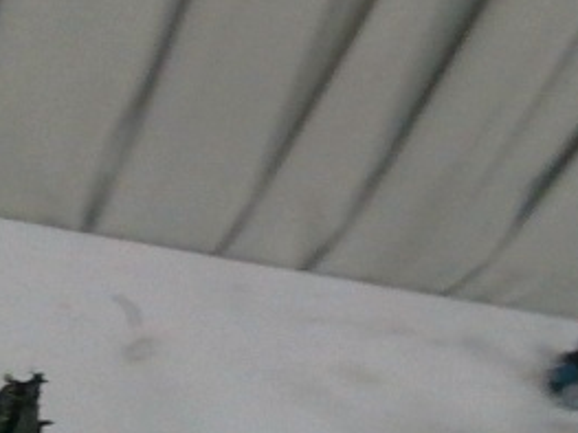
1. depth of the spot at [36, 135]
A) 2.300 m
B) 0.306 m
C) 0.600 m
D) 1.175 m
C
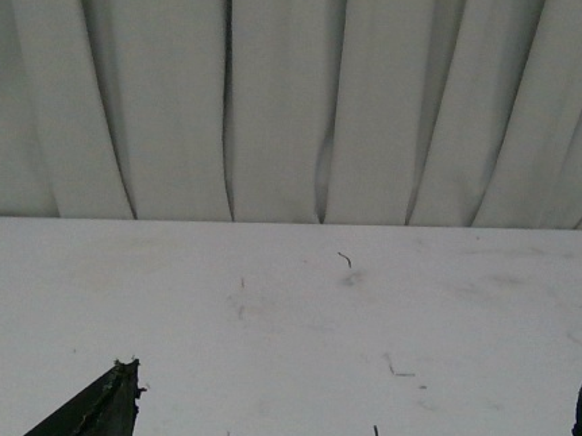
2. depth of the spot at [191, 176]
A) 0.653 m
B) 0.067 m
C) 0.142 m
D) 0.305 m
A
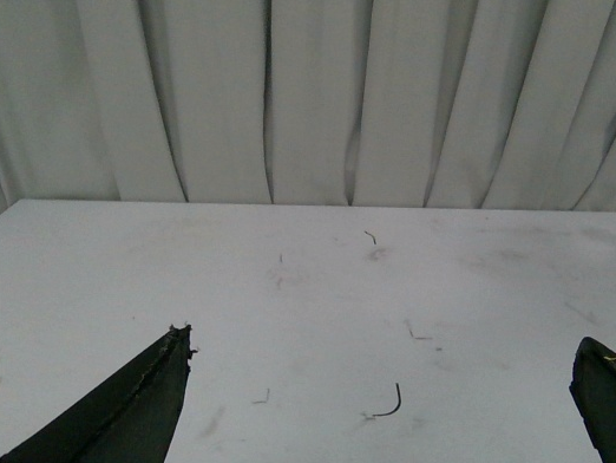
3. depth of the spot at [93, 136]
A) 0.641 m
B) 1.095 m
A
